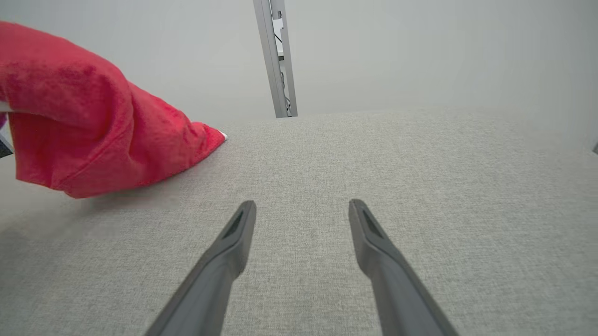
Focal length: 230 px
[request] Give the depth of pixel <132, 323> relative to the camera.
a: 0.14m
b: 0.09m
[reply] a
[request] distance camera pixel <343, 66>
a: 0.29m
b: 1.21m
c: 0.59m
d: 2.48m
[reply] c
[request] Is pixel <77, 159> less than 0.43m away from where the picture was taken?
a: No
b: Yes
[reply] b
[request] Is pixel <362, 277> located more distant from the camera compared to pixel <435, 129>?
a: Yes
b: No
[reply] b
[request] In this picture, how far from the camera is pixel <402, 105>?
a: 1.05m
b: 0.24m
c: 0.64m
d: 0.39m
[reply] c
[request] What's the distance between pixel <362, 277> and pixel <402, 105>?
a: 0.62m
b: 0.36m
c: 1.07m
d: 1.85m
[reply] a
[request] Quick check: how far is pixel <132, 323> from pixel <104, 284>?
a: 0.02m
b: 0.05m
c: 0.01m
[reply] b
